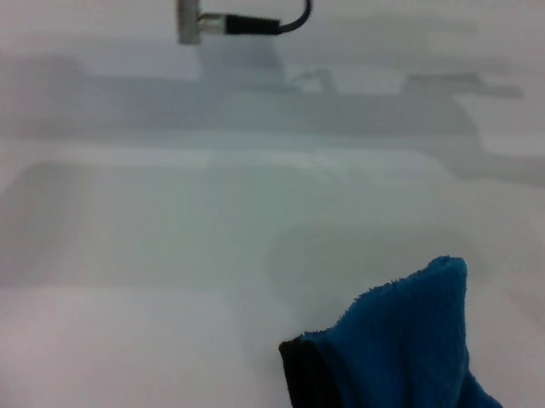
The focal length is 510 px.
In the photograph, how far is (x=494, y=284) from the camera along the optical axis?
0.25 meters

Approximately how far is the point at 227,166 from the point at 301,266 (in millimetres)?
69

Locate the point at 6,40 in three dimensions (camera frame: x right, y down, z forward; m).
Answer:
(-0.161, -0.098, 0.308)

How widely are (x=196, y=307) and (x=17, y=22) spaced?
0.22 m

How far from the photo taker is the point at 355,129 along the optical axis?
29.8 centimetres

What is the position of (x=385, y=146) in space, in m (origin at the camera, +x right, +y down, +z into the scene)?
(0.061, -0.033, 0.292)

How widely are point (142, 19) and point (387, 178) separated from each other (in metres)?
0.19

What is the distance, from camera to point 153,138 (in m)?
0.28

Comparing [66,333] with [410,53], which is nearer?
[66,333]

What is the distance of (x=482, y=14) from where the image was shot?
385 mm

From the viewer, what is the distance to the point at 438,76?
336 mm

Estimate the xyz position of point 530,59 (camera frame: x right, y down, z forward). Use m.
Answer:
(0.173, -0.101, 0.358)

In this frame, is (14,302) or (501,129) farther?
(501,129)

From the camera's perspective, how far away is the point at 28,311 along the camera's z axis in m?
0.22

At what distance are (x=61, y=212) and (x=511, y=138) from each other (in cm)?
25.3

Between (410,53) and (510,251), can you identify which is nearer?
(510,251)

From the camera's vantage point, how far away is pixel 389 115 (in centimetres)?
30.9

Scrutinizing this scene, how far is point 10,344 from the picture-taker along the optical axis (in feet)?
0.70

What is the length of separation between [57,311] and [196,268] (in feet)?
0.20

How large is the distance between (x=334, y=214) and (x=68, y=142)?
14.3cm

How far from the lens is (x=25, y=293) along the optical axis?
22.5cm
